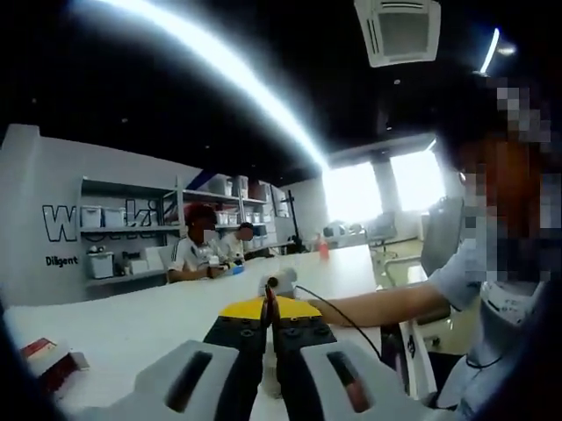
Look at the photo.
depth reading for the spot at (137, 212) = 7.4 feet
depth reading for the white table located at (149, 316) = 1.6 feet
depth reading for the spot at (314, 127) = 11.2 feet
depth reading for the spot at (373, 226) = 12.8 feet
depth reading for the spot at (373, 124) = 11.0 feet
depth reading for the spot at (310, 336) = 0.2 feet
